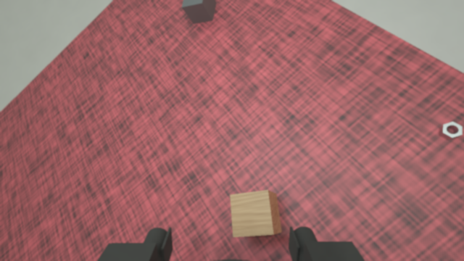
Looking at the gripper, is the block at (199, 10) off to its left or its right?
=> left
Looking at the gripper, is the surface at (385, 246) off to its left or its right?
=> right
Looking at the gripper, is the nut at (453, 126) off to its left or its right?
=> right
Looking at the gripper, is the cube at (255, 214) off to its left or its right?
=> right
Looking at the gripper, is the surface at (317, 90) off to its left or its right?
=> right
